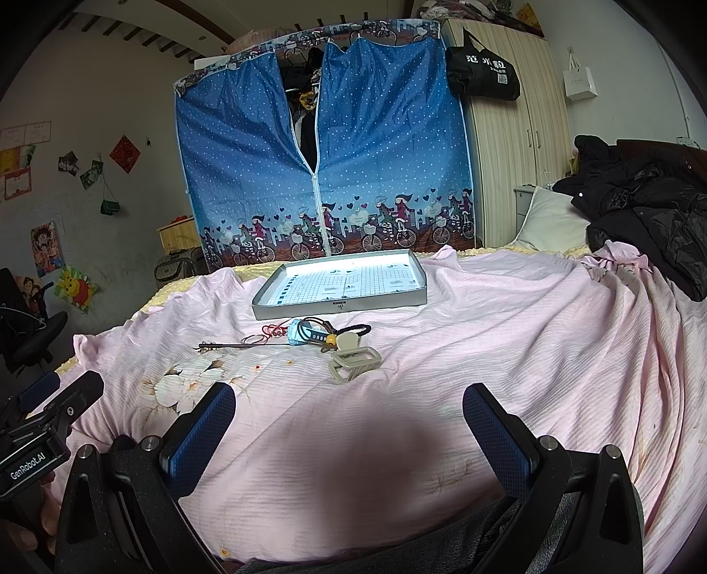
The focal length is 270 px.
The distance between the lens and the spot at pixel (225, 92) is 987 millimetres.
In this image, the depth of the spot at pixel (175, 274) is roughly 1364 millimetres.
From the spot at pixel (364, 195) to the spot at pixel (283, 144) it is 480 millimetres.
The distance separating the spot at pixel (463, 116) and the spot at pixel (175, 274) is roughly 1804 millimetres.
The spot at pixel (177, 174) has a depth from the camera of 2128 millimetres.
Between the spot at pixel (283, 144) and the spot at pixel (367, 424), the one closer to the camera is the spot at pixel (367, 424).
In this image, the depth of the spot at pixel (364, 195) is roughly 1195 millimetres.
The distance separating the spot at pixel (225, 92) and the spot at pixel (177, 174) is roughly 1606 millimetres.
